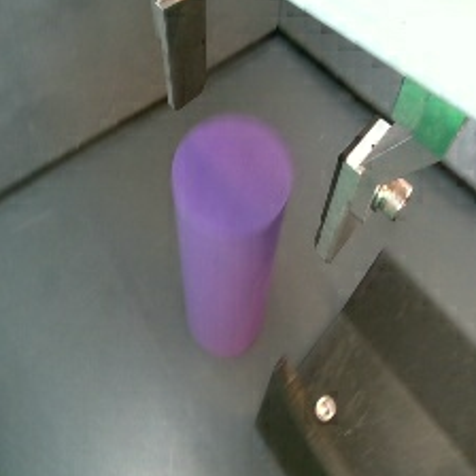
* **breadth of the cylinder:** 4.1 cm
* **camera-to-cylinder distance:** 13.8 cm
